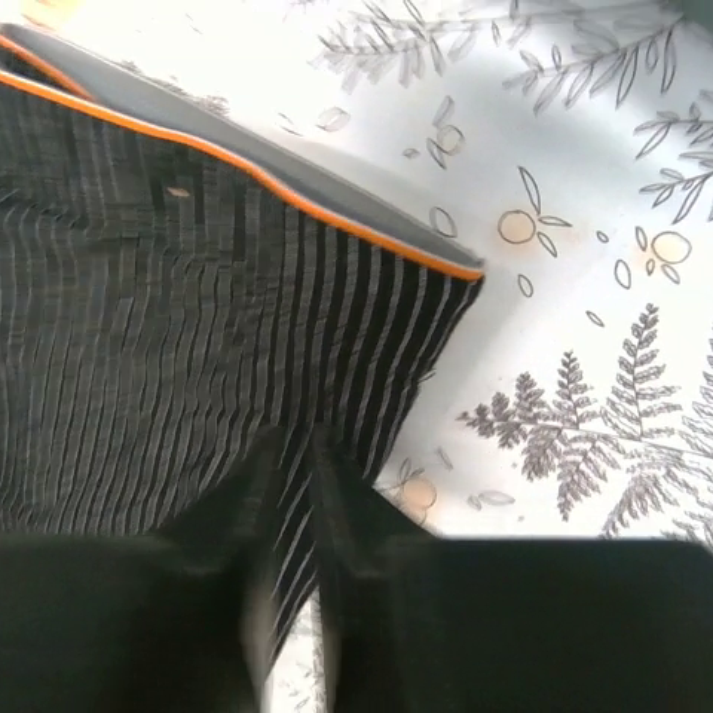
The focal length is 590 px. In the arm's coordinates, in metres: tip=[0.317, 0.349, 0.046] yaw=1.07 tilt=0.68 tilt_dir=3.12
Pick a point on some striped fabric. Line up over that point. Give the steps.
Striped fabric: pixel (146, 311)
Where the gripper would land: (318, 414)
Error right in the image ≈ -0.053 m
Error up in the image ≈ 0.027 m
Image right, in the arm's axes = (cos(yaw), sin(yaw)) = (cos(1.07), sin(1.07)) = (0.480, 0.877)
Image up, in the arm's axes = (-sin(yaw), cos(yaw)) = (-0.877, 0.480)
Move = error right × image right + error up × image up = -0.053 × (0.480, 0.877) + 0.027 × (-0.877, 0.480) = (-0.049, -0.034) m
Goal = tip + move = (0.317, 0.349) + (-0.049, -0.034) = (0.268, 0.315) m
Distance to move = √((-0.049)² + (-0.034)²) = 0.060 m
Lined up before the move (within 0.02 m)? 0.060 ≥ 0.02, so no
